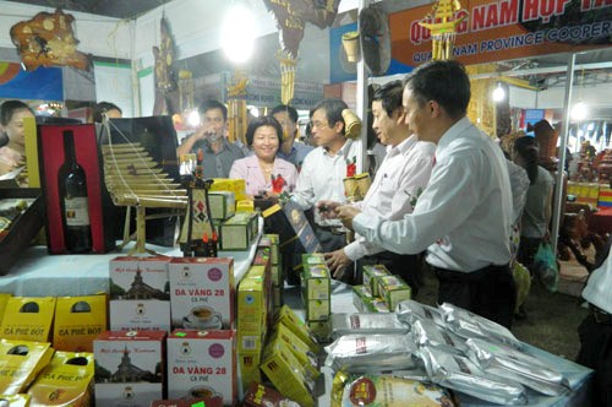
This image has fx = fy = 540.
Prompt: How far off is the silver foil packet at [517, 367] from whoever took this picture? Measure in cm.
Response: 118.7 centimeters

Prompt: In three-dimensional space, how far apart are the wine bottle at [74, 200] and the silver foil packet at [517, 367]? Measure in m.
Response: 1.141 meters

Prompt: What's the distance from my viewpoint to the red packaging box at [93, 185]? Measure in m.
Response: 1.386 meters

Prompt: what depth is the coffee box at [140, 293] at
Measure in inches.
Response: 46.2 inches

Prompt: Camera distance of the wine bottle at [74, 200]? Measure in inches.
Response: 54.4 inches

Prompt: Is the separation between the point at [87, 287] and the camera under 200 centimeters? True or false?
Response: true

